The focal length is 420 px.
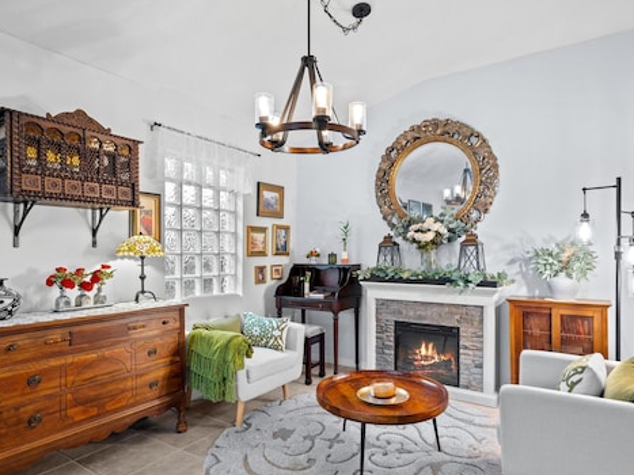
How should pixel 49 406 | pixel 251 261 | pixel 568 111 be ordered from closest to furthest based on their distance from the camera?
pixel 49 406 < pixel 568 111 < pixel 251 261

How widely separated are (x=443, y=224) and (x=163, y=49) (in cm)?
284

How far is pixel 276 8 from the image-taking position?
9.86ft

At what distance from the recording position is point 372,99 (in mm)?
4646

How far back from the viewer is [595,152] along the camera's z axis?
142 inches

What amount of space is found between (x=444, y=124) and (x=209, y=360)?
314 centimetres

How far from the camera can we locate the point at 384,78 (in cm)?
420

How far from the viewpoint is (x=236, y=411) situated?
332cm

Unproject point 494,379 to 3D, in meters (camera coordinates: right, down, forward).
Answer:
(1.59, 1.27, 3.67)

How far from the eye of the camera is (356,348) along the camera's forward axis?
15.1 feet

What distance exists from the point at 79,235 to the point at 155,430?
1.56 meters

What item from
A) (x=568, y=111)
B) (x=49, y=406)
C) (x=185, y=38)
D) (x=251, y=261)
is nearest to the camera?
(x=49, y=406)

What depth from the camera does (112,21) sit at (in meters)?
2.81

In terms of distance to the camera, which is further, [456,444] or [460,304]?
[460,304]

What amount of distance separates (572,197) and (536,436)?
2.52 m

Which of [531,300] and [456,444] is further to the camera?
[531,300]

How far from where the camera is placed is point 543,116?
3.84 m

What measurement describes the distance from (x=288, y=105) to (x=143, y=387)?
7.11 ft

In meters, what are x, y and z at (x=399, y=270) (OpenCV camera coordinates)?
(0.83, 0.33, 4.13)

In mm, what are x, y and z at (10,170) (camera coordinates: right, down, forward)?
(-1758, -382, 2465)

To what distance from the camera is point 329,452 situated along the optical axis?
274 centimetres

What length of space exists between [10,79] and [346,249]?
130 inches

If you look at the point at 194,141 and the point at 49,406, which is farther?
the point at 194,141
